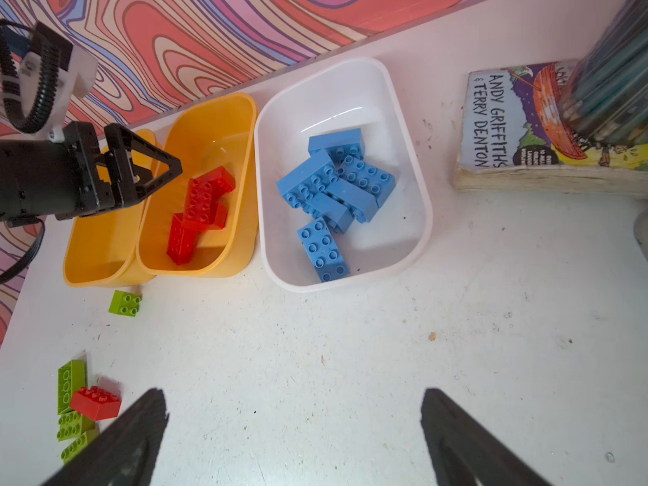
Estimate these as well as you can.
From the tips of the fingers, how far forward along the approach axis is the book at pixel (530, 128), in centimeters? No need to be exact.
21 centimeters
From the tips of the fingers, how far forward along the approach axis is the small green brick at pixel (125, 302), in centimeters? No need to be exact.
28 centimeters
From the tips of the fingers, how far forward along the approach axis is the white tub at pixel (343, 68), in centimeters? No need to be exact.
32 centimeters
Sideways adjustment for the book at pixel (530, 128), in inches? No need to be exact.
9 inches right
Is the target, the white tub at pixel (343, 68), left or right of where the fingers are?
right
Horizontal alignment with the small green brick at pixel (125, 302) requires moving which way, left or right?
left
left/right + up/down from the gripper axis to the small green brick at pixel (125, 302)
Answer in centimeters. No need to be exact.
24 centimeters left, 17 centimeters down
